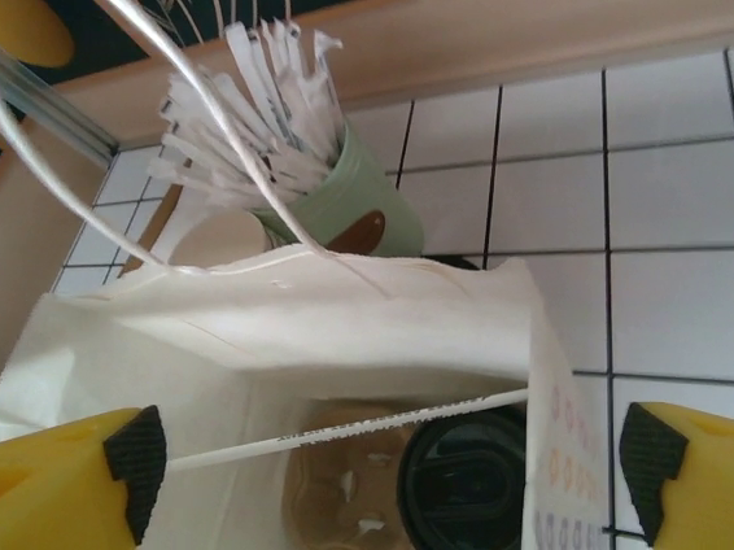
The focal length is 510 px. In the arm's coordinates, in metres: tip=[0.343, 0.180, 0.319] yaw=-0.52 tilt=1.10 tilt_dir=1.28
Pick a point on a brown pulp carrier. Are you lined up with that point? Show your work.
Brown pulp carrier: at (335, 492)
Where the gripper would land if lowered vertically: (582, 538)
Gap right in the image ≈ -0.174 m
Gap up in the image ≈ 0.036 m
Image right, in the arm's axes = (cos(yaw), sin(yaw)) = (cos(-0.52), sin(-0.52)) = (0.868, -0.497)
Image up, in the arm's axes = (-sin(yaw), cos(yaw)) = (0.497, 0.868)
Move = gap right · image right + gap up · image up = -0.174 · (0.868, -0.497) + 0.036 · (0.497, 0.868) = (-0.133, 0.118) m
Target = tip + move = (0.343, 0.180) + (-0.133, 0.118) = (0.210, 0.298) m
Length of the move = √((-0.133)² + 0.118²) = 0.178 m
Lined up (within 0.02 m)? 0.178 ≥ 0.02, so no
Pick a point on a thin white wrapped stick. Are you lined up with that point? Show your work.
Thin white wrapped stick: at (354, 427)
Where the gripper would land if lowered vertically: (582, 538)
Gap right in the image ≈ -0.086 m
Gap up in the image ≈ 0.044 m
Image right, in the arm's axes = (cos(yaw), sin(yaw)) = (cos(-0.52), sin(-0.52)) = (0.868, -0.497)
Image up, in the arm's axes = (-sin(yaw), cos(yaw)) = (0.497, 0.868)
Move = gap right · image right + gap up · image up = -0.086 · (0.868, -0.497) + 0.044 · (0.497, 0.868) = (-0.053, 0.081) m
Target = tip + move = (0.343, 0.180) + (-0.053, 0.081) = (0.290, 0.261) m
Length of the move = √((-0.053)² + 0.081²) = 0.097 m
Lined up (within 0.02 m)? 0.097 ≥ 0.02, so no
